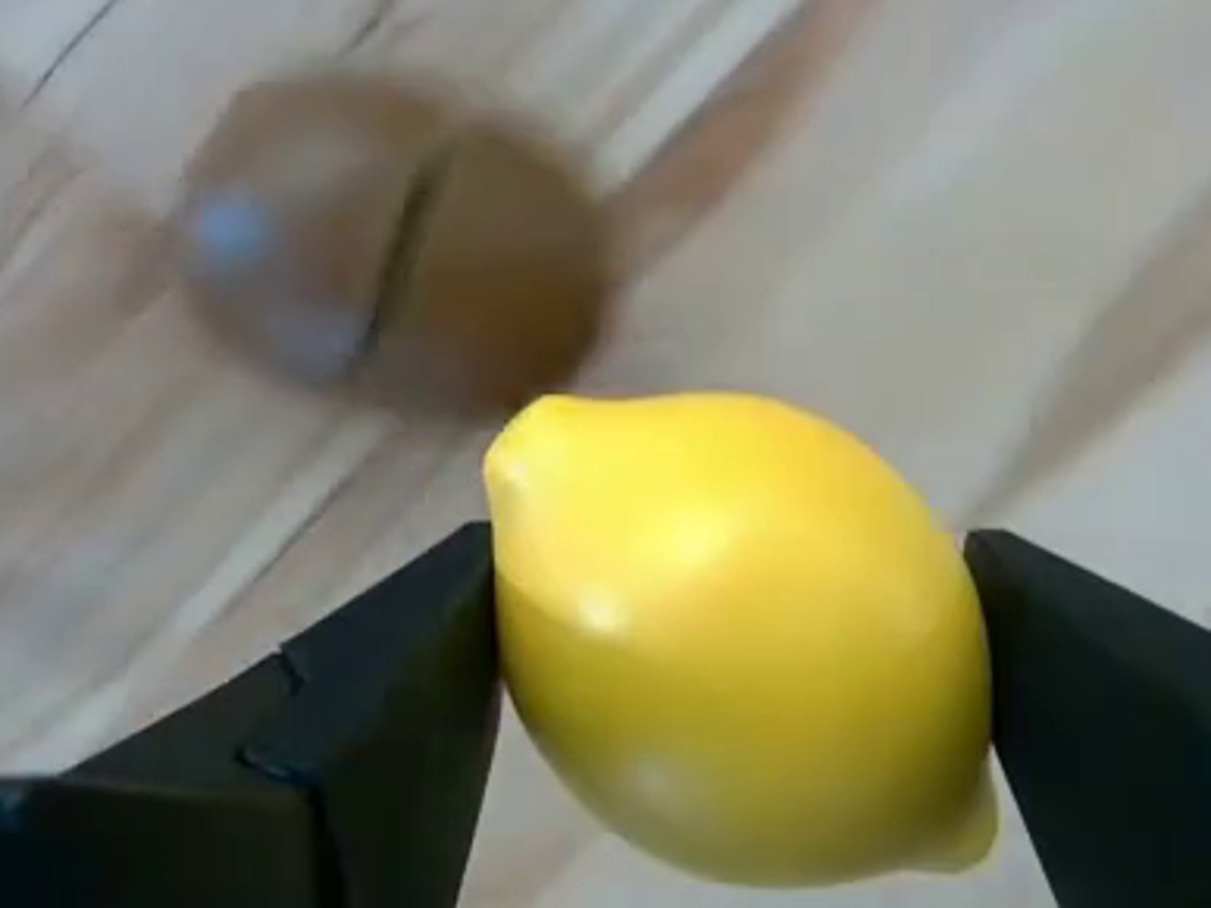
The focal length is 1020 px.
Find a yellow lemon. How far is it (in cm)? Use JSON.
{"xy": [743, 627], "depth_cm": 8.2}
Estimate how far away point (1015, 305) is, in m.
0.220
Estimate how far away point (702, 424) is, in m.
0.092
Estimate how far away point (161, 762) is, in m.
0.059
